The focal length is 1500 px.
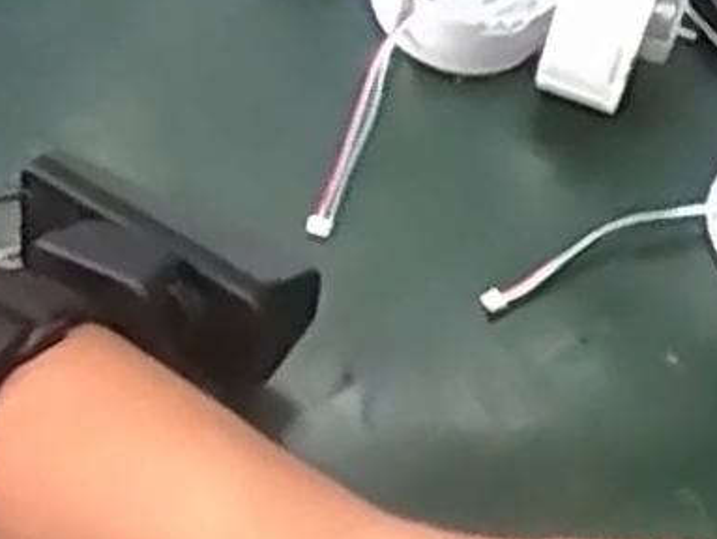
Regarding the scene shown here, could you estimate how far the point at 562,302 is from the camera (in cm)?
39.9

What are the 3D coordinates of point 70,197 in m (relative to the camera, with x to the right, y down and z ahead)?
(-0.067, -0.017, 0.346)

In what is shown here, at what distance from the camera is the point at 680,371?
1.290 ft

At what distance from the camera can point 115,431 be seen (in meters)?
0.28

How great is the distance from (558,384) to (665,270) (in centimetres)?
4.4

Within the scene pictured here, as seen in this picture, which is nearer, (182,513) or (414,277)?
(182,513)

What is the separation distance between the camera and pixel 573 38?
0.40 metres

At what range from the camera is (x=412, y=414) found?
0.39 meters

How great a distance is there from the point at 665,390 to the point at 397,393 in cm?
7.0

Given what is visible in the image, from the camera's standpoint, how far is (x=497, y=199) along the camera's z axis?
1.375 feet

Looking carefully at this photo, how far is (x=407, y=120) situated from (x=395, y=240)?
0.04 m

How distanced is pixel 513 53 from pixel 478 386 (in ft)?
0.33

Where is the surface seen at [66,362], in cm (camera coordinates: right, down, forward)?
(-5.9, 1.9, 30.0)

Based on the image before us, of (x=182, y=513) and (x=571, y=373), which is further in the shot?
(x=571, y=373)

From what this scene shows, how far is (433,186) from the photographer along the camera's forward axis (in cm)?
41.7

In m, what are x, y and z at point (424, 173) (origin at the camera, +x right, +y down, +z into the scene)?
(0.018, -0.027, 0.418)

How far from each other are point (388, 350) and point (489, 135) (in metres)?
0.07

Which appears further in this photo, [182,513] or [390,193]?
[390,193]

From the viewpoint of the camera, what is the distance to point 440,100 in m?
0.43

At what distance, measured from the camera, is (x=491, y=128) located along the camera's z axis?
429 millimetres

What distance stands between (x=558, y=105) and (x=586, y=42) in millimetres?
36
